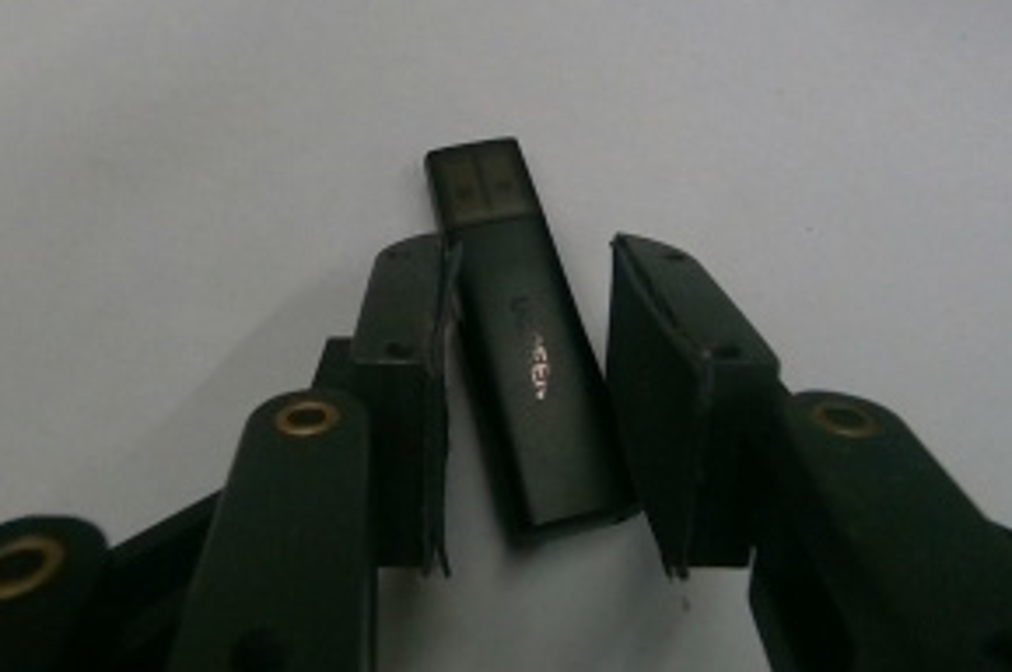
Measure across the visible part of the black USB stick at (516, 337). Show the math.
Physical span: about 1.5 cm
Endpoints: (463, 351), (579, 321)
Span in pixels = sqrt((579 - 463)^2 + (351 - 321)^2) = 120 px
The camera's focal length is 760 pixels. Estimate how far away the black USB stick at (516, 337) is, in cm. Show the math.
Distance = focal length * physical span / span in pixels = 760 * 1.5 / 120 = 9.5 cm
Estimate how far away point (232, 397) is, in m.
0.109
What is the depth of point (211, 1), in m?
0.147
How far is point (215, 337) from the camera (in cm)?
11.3
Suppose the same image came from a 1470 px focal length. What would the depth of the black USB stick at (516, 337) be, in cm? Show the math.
Distance = focal length * physical span / span in pixels = 1470 * 1.5 / 120 = 18.4 cm
